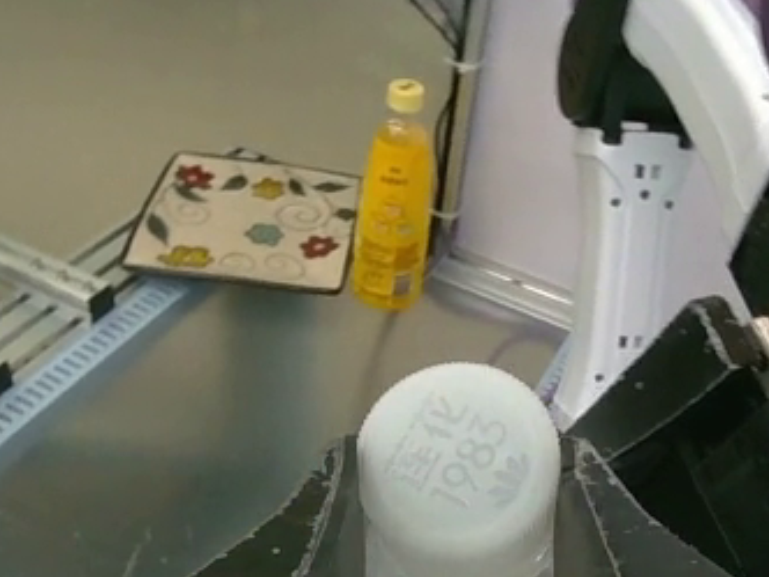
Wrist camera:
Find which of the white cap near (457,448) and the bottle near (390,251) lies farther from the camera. bottle
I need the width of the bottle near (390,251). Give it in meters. 0.062
